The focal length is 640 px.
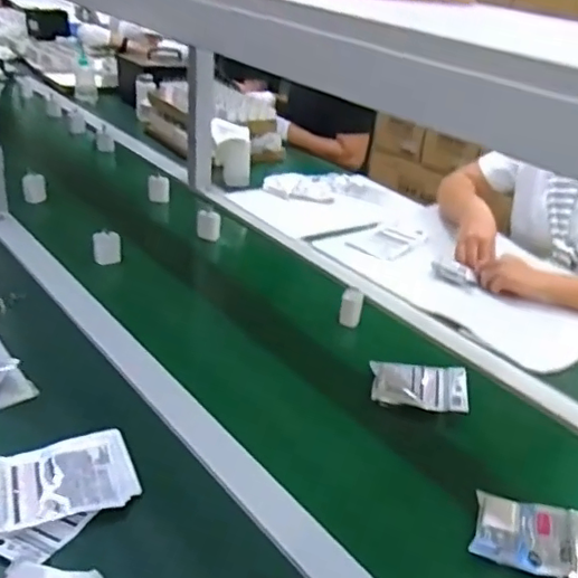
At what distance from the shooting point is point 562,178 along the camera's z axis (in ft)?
4.159

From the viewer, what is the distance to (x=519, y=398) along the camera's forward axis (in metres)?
0.821

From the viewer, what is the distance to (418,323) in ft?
3.266

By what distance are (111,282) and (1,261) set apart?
184mm

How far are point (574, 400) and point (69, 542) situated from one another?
67.1 centimetres

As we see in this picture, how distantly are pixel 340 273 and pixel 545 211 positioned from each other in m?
0.508

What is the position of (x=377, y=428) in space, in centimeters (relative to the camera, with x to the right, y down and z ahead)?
(11.3, 17.9, 79.1)

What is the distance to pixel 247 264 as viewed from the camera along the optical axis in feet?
4.204

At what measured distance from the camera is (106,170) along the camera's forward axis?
1600 mm

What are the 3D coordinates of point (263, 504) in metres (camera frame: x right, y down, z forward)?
(-0.026, 0.225, 0.645)

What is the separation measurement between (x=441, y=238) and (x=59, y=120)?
44.20 inches

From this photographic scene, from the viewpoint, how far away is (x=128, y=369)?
845mm

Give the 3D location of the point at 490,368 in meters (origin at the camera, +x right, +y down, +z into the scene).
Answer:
(0.295, 0.117, 0.906)

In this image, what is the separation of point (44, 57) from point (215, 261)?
1435 millimetres

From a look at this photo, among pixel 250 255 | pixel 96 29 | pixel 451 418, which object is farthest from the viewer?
pixel 96 29

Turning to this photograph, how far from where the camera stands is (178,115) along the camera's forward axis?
168.0 cm

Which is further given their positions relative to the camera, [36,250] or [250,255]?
[250,255]

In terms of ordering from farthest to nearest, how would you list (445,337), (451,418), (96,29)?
(96,29) > (445,337) > (451,418)

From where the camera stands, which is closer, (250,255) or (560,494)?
(560,494)

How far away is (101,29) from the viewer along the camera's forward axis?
2.636m

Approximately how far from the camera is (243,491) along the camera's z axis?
25.82 inches

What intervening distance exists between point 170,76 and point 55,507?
1431mm

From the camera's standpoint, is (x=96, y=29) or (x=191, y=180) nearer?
(x=191, y=180)
